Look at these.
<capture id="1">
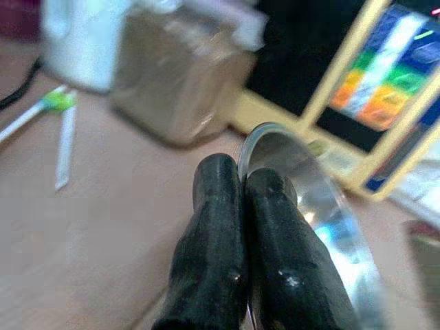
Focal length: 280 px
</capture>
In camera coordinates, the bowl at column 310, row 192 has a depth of 8.1 inches.
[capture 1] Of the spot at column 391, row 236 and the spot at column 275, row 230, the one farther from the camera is the spot at column 391, row 236.
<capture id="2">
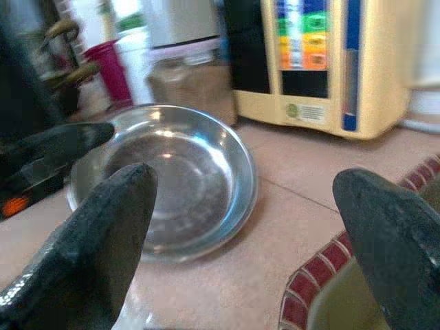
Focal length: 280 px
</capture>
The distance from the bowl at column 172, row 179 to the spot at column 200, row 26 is 10.0 inches.
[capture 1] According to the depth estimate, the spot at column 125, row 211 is 7.9 inches from the camera.
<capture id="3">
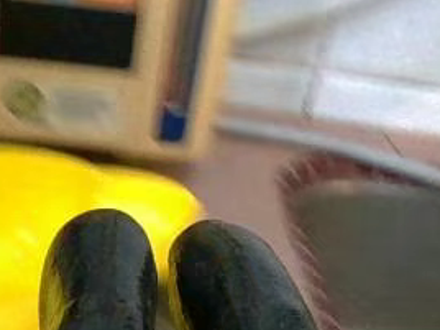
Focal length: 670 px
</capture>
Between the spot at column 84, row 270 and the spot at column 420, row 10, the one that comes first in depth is the spot at column 84, row 270.
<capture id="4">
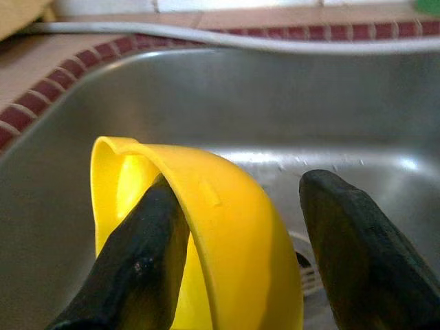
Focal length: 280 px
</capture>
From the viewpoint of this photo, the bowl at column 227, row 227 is 2.8 inches away.
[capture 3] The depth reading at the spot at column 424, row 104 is 21.3 inches.
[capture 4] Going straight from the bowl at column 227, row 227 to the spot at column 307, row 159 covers 11.2 inches.
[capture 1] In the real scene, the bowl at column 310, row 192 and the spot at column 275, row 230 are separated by 6.0 inches, point to point.
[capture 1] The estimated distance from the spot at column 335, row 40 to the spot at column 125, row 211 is 10.1 inches.
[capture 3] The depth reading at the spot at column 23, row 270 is 9.3 inches.
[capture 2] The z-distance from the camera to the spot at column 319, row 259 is 7.9 inches.
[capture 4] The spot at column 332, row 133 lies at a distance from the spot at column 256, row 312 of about 11.2 inches.
